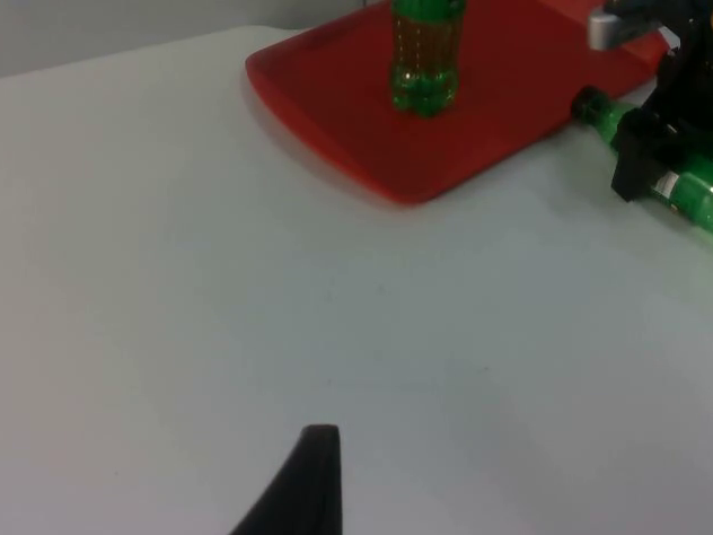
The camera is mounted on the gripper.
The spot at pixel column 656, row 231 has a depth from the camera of 0.544 m.
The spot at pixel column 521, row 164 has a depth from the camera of 0.598 m.
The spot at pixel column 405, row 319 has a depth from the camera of 0.490 m.
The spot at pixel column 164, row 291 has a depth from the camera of 0.509 m.
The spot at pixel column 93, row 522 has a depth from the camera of 0.397 m.
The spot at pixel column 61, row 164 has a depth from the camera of 0.603 m.
